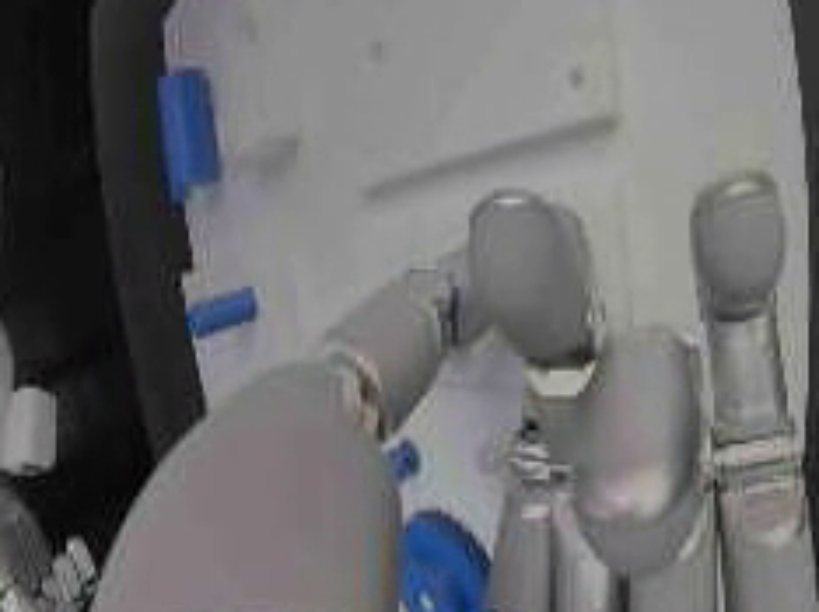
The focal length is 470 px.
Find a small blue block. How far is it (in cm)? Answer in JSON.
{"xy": [183, 96], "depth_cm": 24.6}
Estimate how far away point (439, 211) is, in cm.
16.5
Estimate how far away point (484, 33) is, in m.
0.13
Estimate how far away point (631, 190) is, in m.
0.12
